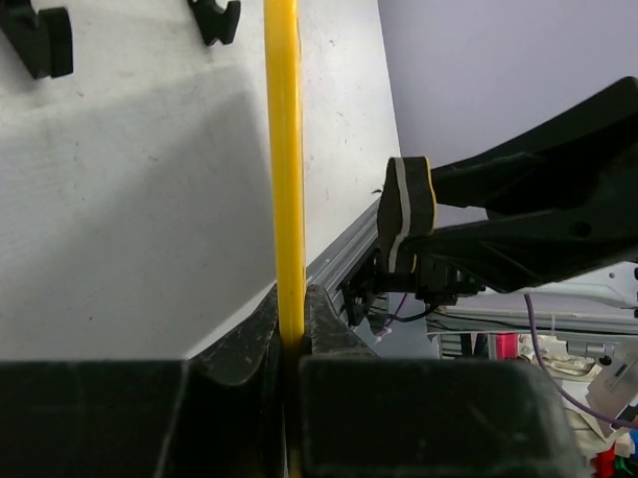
Q1. Let me know the depth of the point at column 46, row 311. Report lengths in cm. No need to be exact.
A1. 21 cm

Q2. Give me the range from the camera to the point at column 496, row 356. Report lengths in cm. No need to be exact.
A2. 149 cm

Q3. Which one is more in the foreground, the point at column 330, row 328 or the point at column 95, row 214?
A3. the point at column 330, row 328

Q4. I'd like the distance from the camera to the point at column 427, row 428. Report lengths in cm. No need to be exact.
A4. 3 cm

Q5. Distance from camera to the point at column 167, row 327 minus distance to the point at column 276, row 182: what is it, in cm? No need to be exact.
A5. 20 cm

